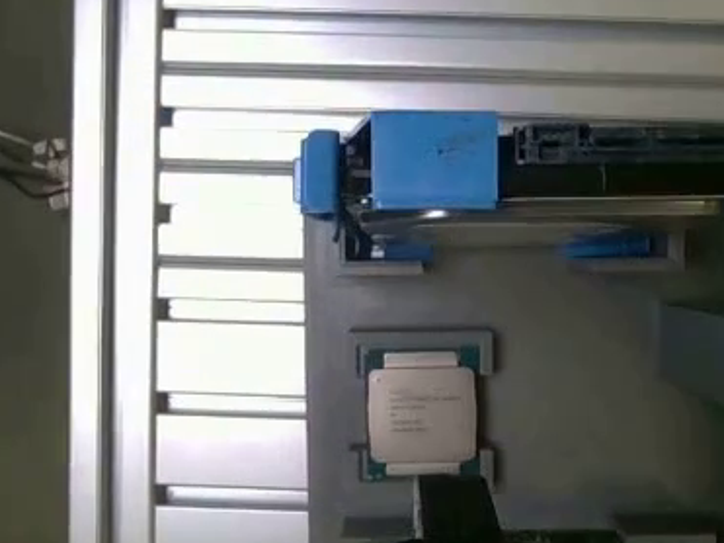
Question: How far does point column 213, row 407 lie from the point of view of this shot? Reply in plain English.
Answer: The camera sees point column 213, row 407 at a depth of 329 millimetres.

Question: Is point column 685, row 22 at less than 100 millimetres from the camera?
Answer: no

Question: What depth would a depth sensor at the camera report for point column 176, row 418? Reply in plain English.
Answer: The distance between the lens and point column 176, row 418 is 328 millimetres.

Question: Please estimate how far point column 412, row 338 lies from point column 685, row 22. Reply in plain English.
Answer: The actual distance between point column 412, row 338 and point column 685, row 22 is close to 171 millimetres.

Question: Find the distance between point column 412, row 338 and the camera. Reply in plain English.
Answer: The scene depth at point column 412, row 338 is 305 millimetres.

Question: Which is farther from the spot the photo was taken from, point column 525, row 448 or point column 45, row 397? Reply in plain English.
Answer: Looking at point column 525, row 448 and point column 45, row 397, the one further back is point column 45, row 397.

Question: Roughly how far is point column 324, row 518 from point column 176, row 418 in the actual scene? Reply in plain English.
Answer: Point column 324, row 518 and point column 176, row 418 are 76 millimetres apart.

